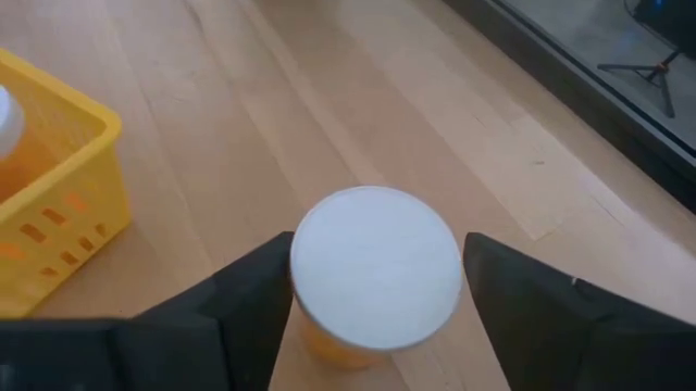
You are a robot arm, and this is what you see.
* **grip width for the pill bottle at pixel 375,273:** 5 centimetres
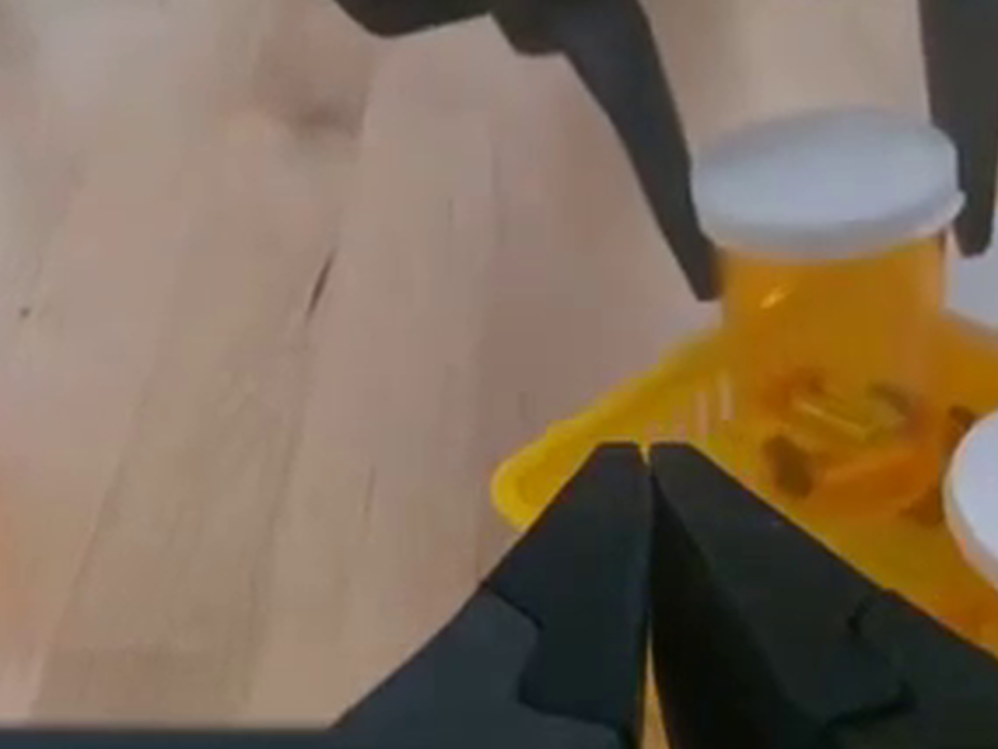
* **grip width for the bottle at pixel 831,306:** 4 centimetres
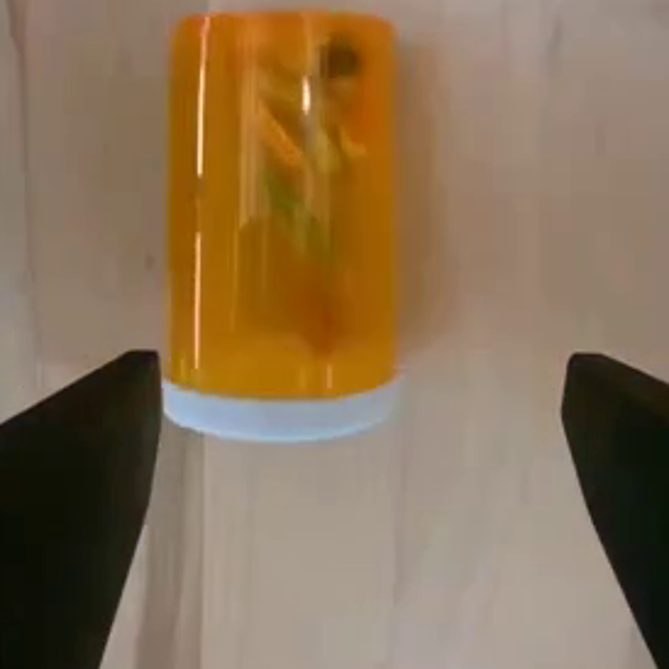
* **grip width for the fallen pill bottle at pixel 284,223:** 4 centimetres
